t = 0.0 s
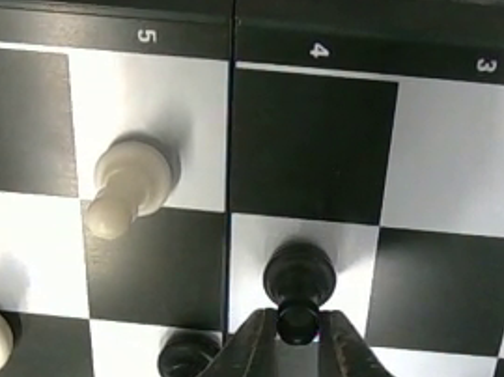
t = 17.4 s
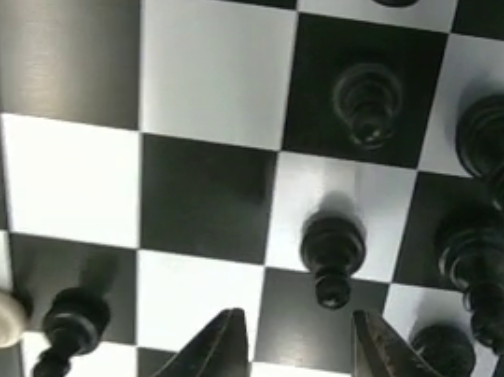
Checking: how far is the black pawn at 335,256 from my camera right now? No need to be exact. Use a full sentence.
The camera is separated from the black pawn at 335,256 by 17 cm.
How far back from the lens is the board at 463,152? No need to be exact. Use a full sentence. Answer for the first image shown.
The board at 463,152 has a depth from the camera of 15 cm.
